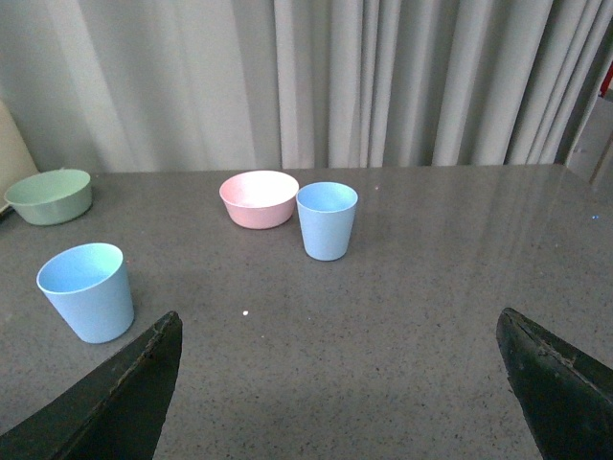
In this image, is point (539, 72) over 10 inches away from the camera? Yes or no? Yes
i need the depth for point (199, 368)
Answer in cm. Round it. 36 centimeters
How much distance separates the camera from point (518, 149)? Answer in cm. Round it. 72 centimeters
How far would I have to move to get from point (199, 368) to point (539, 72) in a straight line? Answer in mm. 687 millimeters
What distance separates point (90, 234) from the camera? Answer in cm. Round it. 56 centimeters
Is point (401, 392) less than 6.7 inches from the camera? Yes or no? No
